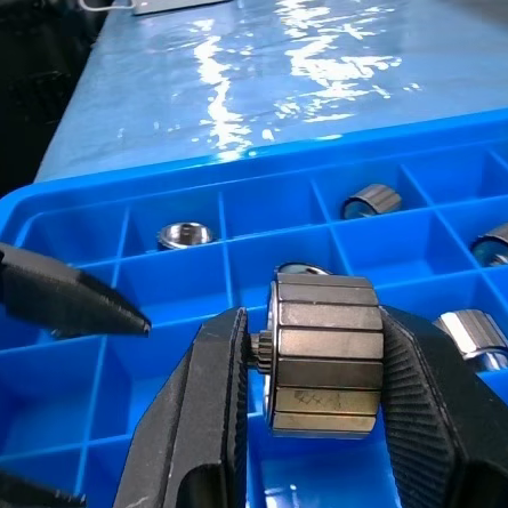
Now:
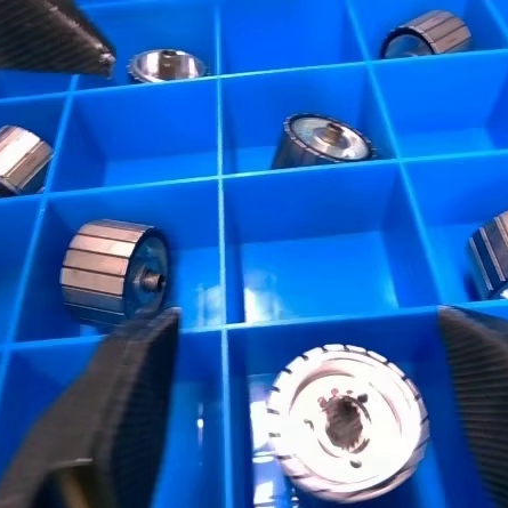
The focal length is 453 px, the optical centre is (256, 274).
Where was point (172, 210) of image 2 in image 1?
hidden
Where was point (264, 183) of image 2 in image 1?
hidden
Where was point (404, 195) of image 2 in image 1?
hidden
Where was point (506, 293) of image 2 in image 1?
hidden
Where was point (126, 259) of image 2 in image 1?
hidden
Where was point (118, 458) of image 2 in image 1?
on the gripper
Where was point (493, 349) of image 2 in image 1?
on the gripper
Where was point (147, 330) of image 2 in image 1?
on the gripper
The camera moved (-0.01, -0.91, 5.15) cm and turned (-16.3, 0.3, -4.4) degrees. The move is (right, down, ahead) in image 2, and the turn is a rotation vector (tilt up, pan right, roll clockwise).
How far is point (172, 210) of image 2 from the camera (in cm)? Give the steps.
Match in image 1: hidden, so can't triangulate
Depth by eye ~ 14.3 cm
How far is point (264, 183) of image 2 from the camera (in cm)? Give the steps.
Match in image 1: hidden, so can't triangulate
Depth by eye ~ 13.7 cm
